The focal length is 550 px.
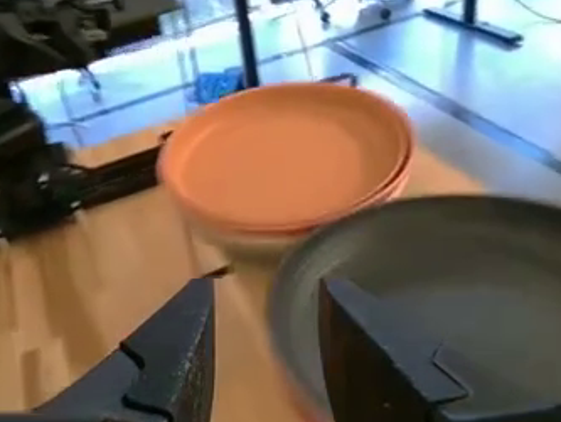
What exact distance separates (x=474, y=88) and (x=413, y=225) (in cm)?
264.1

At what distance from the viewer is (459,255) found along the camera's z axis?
330 millimetres

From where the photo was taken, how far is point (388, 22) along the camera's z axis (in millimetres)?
3632

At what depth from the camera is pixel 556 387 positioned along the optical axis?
244 millimetres

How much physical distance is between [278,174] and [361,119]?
0.298ft

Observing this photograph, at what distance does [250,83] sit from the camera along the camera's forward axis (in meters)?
2.870

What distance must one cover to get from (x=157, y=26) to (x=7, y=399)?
2.392 ft

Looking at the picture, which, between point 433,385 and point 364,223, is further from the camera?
point 364,223

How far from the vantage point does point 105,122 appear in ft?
9.356

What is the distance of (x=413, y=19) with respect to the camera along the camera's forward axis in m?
3.628

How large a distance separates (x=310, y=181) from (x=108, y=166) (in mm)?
431

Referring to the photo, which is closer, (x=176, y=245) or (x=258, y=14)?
(x=176, y=245)

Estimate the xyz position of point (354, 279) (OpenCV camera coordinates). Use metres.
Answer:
(0.041, 0.039, 0.321)

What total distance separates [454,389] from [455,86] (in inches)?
116.06

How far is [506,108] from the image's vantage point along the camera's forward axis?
8.453ft

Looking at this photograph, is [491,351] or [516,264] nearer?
[491,351]

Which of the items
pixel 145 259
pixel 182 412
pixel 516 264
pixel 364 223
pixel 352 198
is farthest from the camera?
pixel 145 259

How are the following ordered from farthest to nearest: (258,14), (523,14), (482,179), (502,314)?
(258,14)
(523,14)
(482,179)
(502,314)

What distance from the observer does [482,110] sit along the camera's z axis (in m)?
2.585

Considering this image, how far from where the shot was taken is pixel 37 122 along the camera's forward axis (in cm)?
64.3

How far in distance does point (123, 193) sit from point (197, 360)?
0.708m

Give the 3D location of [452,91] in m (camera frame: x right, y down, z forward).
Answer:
(0.826, -0.581, 2.774)

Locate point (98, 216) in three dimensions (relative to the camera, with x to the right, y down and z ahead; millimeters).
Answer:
(-247, 8, 716)
